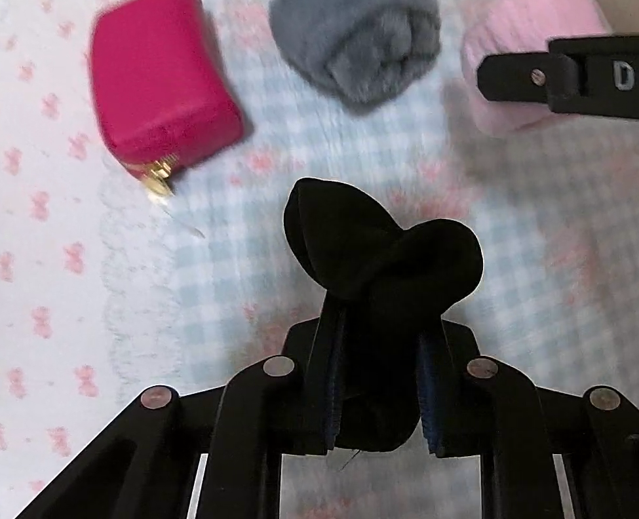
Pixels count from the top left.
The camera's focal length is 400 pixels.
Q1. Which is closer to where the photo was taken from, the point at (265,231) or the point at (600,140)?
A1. the point at (265,231)

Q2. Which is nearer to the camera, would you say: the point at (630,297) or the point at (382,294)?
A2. the point at (382,294)

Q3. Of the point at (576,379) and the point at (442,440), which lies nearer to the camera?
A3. the point at (442,440)

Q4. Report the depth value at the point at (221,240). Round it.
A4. 15 cm

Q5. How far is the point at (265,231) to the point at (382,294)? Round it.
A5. 7 cm

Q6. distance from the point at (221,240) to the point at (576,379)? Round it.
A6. 16 cm

